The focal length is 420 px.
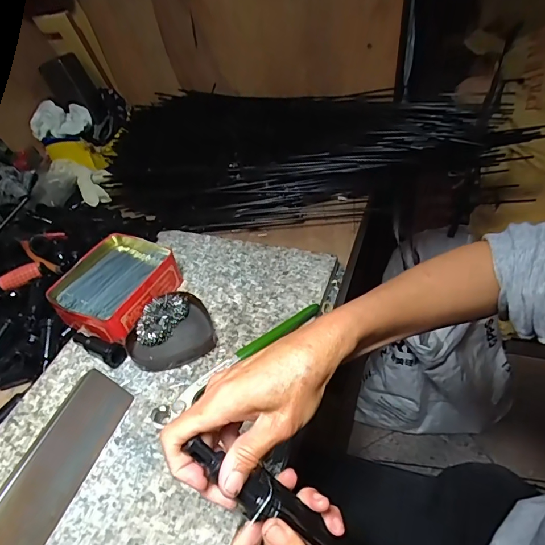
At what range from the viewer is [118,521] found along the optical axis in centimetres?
33.9

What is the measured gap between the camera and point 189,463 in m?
0.26

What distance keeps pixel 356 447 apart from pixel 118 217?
2.750ft

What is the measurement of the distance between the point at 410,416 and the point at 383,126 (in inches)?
29.02

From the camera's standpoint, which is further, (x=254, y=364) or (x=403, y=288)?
(x=403, y=288)

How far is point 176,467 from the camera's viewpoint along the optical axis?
0.855 feet

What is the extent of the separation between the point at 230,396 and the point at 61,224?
1.525ft

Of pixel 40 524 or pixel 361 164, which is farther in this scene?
pixel 361 164

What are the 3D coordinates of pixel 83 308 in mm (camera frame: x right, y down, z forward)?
(-213, 40, 474)

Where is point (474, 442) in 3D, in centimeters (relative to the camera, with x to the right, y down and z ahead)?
(51.7, 43.7, 107.8)

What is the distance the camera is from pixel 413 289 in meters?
0.31

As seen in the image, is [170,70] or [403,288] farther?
[170,70]

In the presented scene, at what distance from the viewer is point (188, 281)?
52.4cm

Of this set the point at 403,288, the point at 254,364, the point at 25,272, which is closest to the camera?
the point at 254,364

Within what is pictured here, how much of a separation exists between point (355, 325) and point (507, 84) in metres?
1.05

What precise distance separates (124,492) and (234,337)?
175 millimetres

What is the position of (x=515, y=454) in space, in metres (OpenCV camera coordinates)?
(0.611, 0.458, 1.057)

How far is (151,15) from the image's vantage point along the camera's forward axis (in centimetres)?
69.1

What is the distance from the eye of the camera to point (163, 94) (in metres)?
0.78

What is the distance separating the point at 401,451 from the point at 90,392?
91.7cm

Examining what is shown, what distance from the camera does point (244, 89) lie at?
2.462 feet

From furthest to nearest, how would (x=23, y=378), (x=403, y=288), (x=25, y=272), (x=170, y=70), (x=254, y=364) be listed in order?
1. (x=170, y=70)
2. (x=25, y=272)
3. (x=23, y=378)
4. (x=403, y=288)
5. (x=254, y=364)

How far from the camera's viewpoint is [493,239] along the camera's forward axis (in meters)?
0.34
